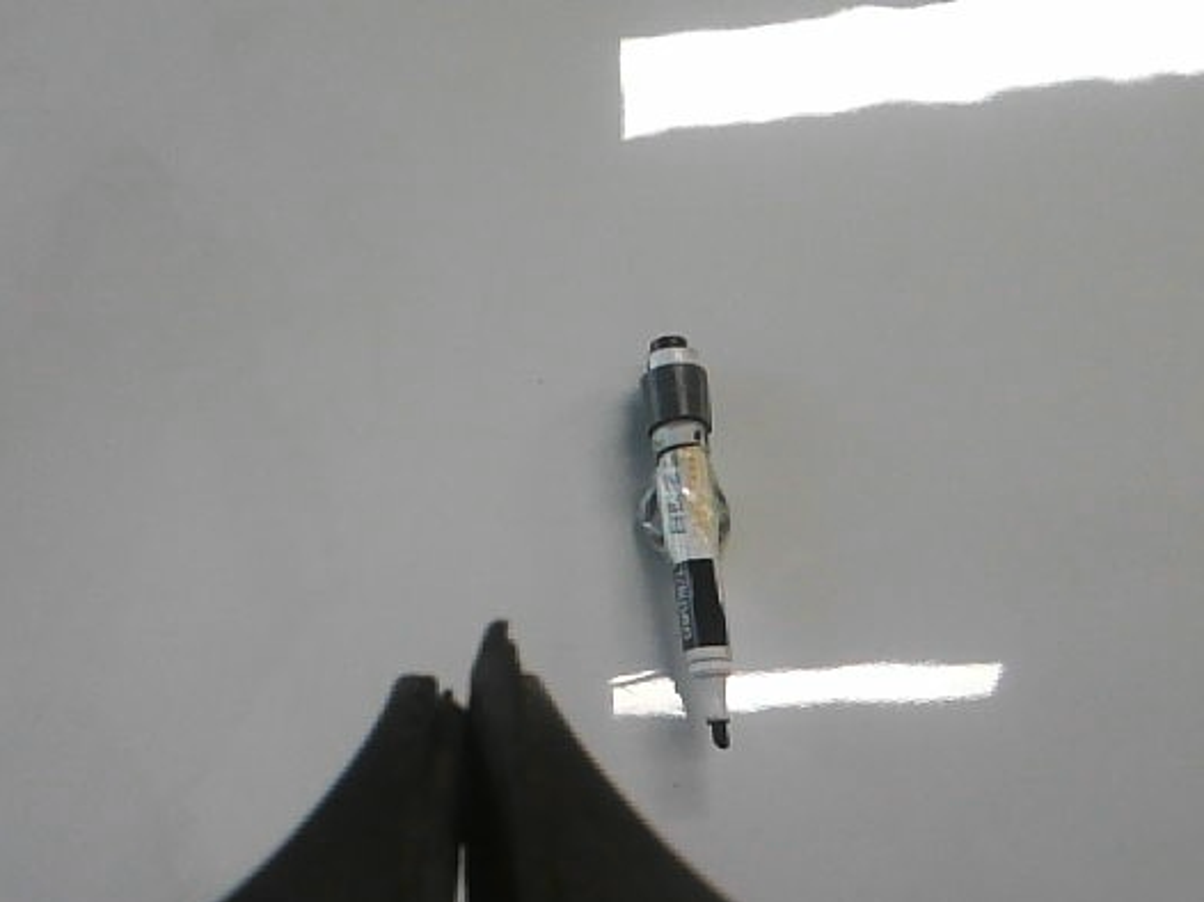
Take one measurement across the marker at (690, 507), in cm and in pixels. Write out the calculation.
Real span ~ 14.0 cm
Edge pixels: (668, 335), (723, 748)
Span in pixels = sqrt((723 - 668)**2 + (748 - 335)**2) = 417 px
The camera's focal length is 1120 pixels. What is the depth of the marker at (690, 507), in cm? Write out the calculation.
Depth = focal length * real span / span in pixels = 1120 * 14.0 / 417 = 37.6 cm
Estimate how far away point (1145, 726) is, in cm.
36.6
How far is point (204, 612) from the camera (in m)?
0.396
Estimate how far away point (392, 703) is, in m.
0.120
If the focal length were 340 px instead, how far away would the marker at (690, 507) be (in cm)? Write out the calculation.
Depth = focal length * real span / span in pixels = 340 * 14.0 / 417 = 11.4 cm
